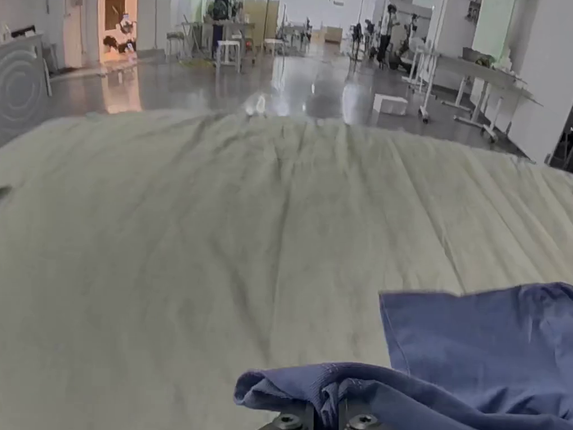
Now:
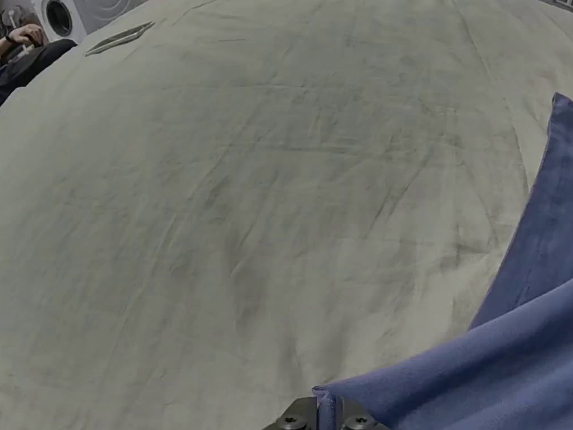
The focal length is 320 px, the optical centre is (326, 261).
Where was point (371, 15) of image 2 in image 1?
[184, 216]
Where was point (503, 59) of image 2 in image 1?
[304, 277]
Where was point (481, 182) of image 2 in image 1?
out of view
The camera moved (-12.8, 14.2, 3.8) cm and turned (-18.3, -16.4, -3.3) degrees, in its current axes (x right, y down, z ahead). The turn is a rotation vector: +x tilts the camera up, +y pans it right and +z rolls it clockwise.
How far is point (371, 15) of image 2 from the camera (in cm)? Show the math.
Match in image 1: (184, 216)
Lens distortion: too large to triangulate
Depth ≈ 35.2 cm
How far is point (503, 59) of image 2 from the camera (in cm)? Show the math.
Match in image 1: (304, 277)
Lens distortion: too large to triangulate
Depth ≈ 28.1 cm
